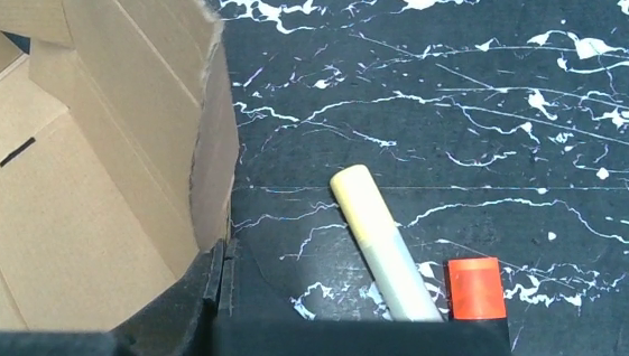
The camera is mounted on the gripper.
the surface at (572, 58) z distance from camera ... 32 cm.
the marker at (385, 244) z distance from camera ... 28 cm.
the unbraced box at (55, 176) z distance from camera ... 29 cm.
the surface at (113, 12) z distance from camera ... 18 cm.
